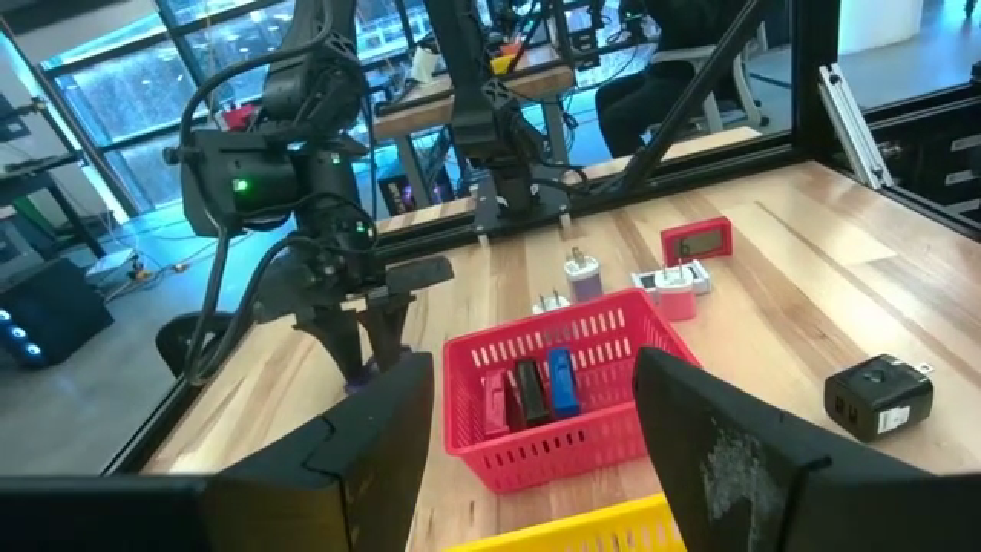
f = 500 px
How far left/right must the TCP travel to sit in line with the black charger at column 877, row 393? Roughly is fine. Best guess: 199 mm right.
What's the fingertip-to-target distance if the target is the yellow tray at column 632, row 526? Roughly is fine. I'd put it at 157 mm.
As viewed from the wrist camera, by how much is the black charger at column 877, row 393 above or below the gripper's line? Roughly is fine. 94 mm down relative to the gripper axis.
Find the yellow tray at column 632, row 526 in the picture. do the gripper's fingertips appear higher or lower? The gripper's fingertips are higher in the picture.
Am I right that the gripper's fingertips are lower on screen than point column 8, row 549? No.
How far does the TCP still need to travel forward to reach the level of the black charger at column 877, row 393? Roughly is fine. That'd be 135 mm.
